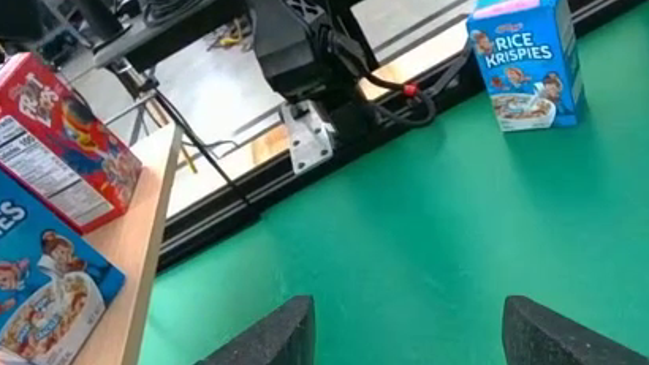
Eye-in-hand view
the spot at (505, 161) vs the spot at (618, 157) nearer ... the spot at (618, 157)
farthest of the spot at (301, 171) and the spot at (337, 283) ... the spot at (301, 171)
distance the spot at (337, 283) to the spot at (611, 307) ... 227 mm
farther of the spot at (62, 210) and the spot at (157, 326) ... the spot at (157, 326)
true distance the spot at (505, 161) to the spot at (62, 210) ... 375 mm
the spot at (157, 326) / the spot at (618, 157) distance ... 474 mm
